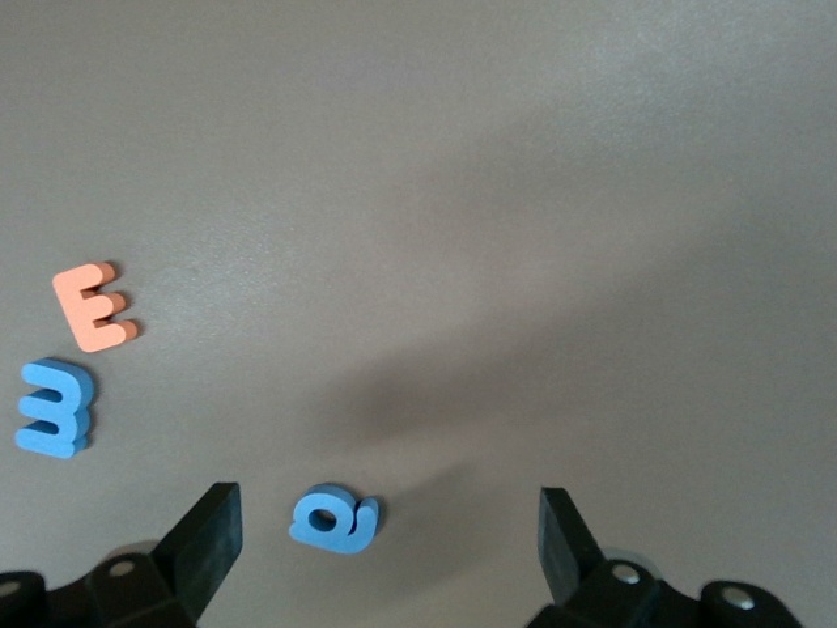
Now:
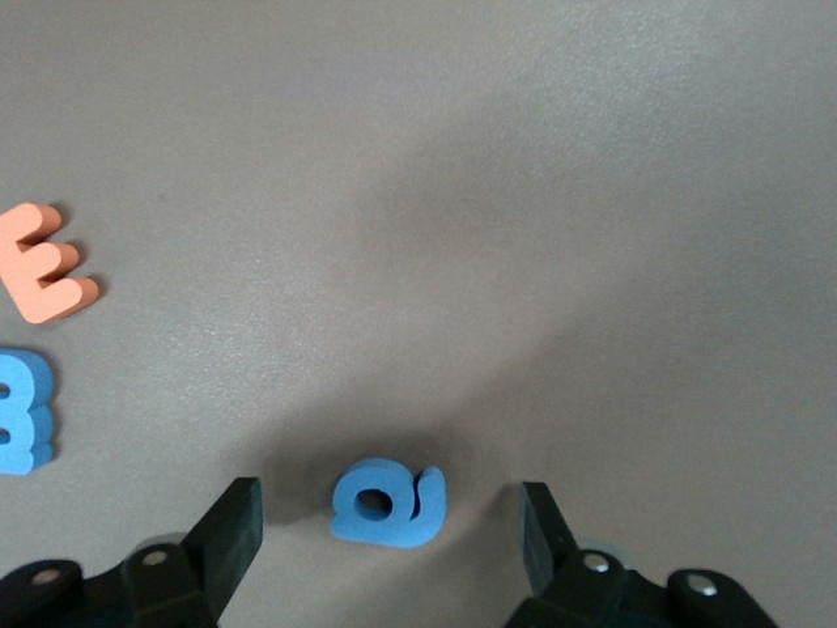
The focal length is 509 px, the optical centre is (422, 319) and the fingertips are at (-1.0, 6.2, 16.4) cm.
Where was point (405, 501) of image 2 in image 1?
[346, 521]
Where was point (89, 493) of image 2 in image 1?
[111, 477]
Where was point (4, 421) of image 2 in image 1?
[55, 419]
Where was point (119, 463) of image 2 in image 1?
[137, 458]
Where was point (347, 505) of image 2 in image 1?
[303, 518]
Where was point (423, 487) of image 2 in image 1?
[360, 512]
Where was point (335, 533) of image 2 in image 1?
[292, 536]
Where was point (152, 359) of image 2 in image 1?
[173, 385]
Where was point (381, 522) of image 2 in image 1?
[327, 533]
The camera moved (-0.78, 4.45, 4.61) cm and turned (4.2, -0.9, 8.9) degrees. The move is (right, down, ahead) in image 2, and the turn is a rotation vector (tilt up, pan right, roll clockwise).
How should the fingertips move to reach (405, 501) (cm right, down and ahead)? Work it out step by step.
Match in image 1: (346, 521)
Lens distortion: small
With the camera's turn undone = (346, 521) rotated by (-4.2, 0.9, -8.9) degrees = (388, 574)
Parallax in y = 574 − 501 = 73 px
Pixels from centre = 574 − 319 = 255 px
Depth = (focal length × move down − pixels from centre × move ahead) ÷ parallax = (509 × 4.45 − 255 × 4.61) ÷ 73 = (2265.05 − 1175.55) ÷ 73 = 1089.5 ÷ 73 = 14.9 cm
Right of the camera = (x − centre x) × depth ÷ focal length = (405 − 422) × 14.9 ÷ 509 = -0.5 cm
Down from the camera = (y − centre y) × depth ÷ focal length = (501 − 319) × 14.9 ÷ 509 = 5.3 cm
From the fingertips = (right, down, depth) − fingertips = (-0.5, 5.3, 14.9) − (-1.0, 6.2, 16.4) = (0.5, -0.9, -1.5) cm
Between the fingers? yes
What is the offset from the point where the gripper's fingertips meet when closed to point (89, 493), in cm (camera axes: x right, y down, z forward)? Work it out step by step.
Match in image 1: (111, 477)
Lens distortion: small
With the camera's turn undone = (111, 477) rotated by (-4.2, 0.9, -8.9) degrees = (144, 564)
Parallax in y = 564 − 493 = 71 px
Pixels from centre = 564 − 319 = 245 px
Depth = (focal length × move down − pixels from centre × move ahead) ÷ parallax = (509 × 4.45 − 245 × 4.61) ÷ 71 = (2265.05 − 1129.45) ÷ 71 = 1135.6 ÷ 71 = 16.0 cm
Right of the camera ≈ -10.6 cm
Down from the camera ≈ 5.6 cm
From the fingertips = (right, down, depth) − fingertips = (-10.6, 5.6, 16.0) − (-1.0, 6.2, 16.4) = (-9.6, -0.6, -0.4) cm
Between the fingers? no
